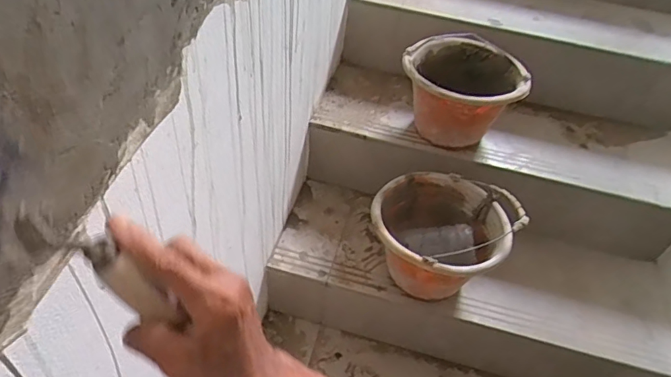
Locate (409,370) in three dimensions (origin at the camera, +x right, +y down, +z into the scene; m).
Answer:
(0.159, 0.389, 1.052)

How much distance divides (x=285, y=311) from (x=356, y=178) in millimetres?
341

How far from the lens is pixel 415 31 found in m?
1.136

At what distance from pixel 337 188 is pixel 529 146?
43.1 cm

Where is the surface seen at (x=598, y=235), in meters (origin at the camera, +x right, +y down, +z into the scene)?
(0.552, 0.100, 1.035)

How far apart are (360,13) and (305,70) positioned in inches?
12.99

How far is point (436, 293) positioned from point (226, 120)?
1.817 feet

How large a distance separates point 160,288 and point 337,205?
83.5 centimetres

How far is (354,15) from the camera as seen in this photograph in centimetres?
117.7

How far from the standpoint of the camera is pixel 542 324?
0.949 m

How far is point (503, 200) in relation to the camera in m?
0.921

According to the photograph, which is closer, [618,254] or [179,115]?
[179,115]

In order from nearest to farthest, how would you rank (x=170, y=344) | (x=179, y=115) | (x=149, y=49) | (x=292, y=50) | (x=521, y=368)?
(x=170, y=344) → (x=149, y=49) → (x=179, y=115) → (x=292, y=50) → (x=521, y=368)

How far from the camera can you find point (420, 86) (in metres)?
0.945

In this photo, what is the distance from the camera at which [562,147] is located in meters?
1.066

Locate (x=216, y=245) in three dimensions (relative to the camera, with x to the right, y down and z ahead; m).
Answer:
(-0.167, 0.080, 0.693)

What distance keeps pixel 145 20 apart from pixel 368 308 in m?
0.762

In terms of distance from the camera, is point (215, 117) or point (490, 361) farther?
point (490, 361)

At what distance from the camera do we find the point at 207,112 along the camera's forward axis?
56.4 cm

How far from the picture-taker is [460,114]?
964 mm

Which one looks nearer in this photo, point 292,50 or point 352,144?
point 292,50

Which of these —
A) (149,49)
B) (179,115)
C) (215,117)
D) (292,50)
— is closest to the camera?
(149,49)

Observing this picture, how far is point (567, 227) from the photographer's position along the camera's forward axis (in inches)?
41.92
